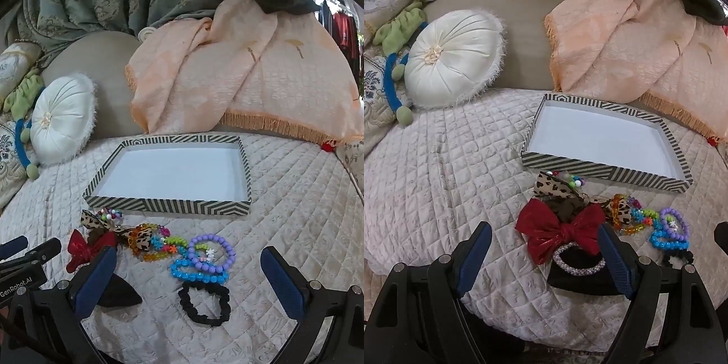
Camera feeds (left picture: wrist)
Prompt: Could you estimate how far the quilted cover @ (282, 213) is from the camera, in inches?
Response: 10.5in

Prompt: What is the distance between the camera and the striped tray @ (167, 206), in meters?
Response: 0.288m

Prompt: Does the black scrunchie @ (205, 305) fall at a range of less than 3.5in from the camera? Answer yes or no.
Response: no

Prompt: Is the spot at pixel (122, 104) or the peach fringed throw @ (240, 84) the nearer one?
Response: the peach fringed throw @ (240, 84)

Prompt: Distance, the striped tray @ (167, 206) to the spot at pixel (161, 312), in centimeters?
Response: 16.9cm

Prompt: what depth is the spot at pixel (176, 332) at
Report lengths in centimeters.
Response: 15.1cm

